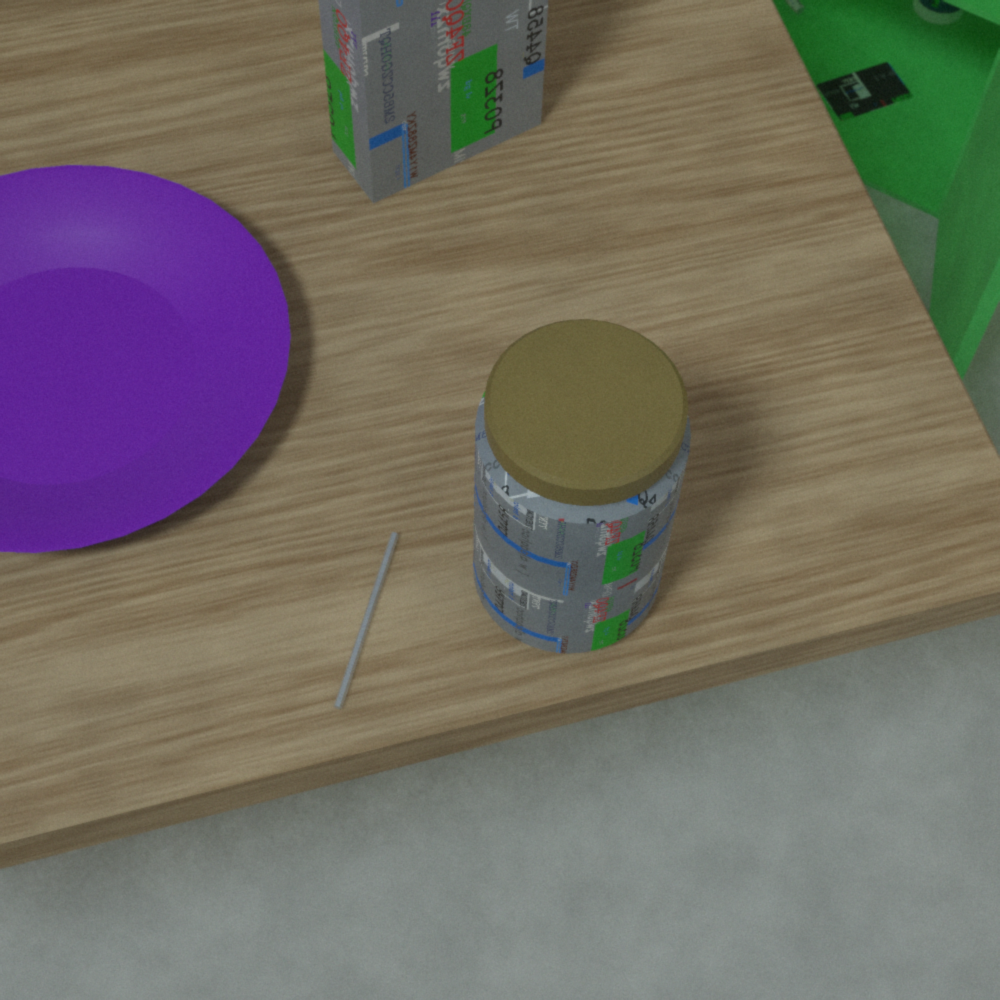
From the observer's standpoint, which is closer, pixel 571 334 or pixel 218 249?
pixel 571 334

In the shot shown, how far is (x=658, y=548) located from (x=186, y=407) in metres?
0.228

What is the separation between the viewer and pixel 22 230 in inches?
30.14

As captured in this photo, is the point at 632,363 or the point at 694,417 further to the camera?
the point at 694,417

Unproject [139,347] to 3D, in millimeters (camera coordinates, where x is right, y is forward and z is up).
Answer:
(-160, 744, 68)

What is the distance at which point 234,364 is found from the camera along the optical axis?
0.731 m

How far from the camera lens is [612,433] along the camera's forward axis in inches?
22.62

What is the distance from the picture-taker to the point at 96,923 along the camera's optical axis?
4.219 ft

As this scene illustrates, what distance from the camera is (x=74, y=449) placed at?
0.717 metres

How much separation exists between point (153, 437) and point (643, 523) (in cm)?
24.0

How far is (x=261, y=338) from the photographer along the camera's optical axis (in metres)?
0.730

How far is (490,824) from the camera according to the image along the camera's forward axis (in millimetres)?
1332

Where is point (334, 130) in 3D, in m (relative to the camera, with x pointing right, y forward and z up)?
(-0.078, 0.791, 0.174)

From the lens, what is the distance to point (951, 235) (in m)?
1.544

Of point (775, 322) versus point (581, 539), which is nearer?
point (581, 539)

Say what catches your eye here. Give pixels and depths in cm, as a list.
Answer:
- jar [577,483]: 56.5 cm

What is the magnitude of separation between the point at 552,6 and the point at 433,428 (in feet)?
0.864

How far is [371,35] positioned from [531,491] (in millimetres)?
238
